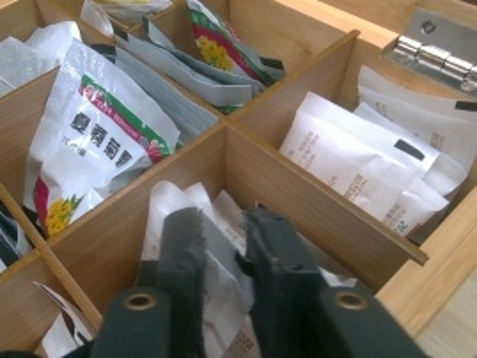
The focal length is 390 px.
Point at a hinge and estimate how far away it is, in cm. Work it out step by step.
Pixel: (465, 57)
Opposite edges: (441, 82), (465, 27)
Size in pixels = √((465 - 441)² + (82 - 27)²) = 60 px
Actual size ≈ 2.0 cm
Depth = focal length × actual size / size in pixels = 390 × 2.0 / 60 = 13.0 cm
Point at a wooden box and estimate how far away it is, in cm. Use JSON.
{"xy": [327, 39], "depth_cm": 15.8}
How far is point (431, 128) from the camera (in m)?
0.141
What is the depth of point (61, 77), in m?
0.152
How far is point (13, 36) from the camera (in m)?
0.195
